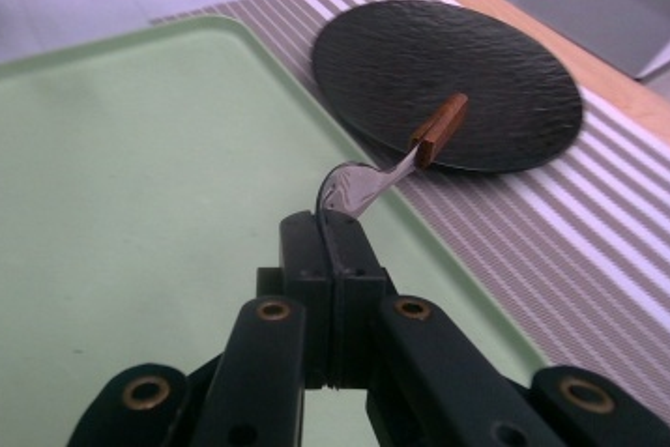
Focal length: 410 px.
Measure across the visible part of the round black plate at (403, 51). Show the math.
True span ≈ 20.8 cm
Edges: (318, 39), (578, 131)
Span in pixels = √((578 - 318)² + (131 - 39)²) = 276 px
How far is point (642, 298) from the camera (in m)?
0.237
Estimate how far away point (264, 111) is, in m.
0.302
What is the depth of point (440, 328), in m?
0.068
